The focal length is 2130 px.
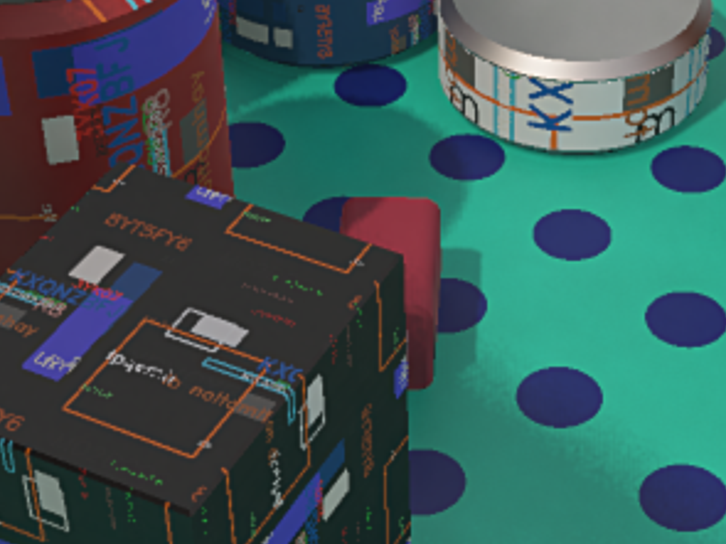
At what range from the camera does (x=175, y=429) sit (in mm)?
381

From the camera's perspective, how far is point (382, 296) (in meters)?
0.413

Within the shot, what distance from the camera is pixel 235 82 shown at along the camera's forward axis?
0.681 m

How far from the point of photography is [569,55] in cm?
62.7

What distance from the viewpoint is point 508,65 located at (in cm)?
63.0

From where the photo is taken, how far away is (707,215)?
624 millimetres
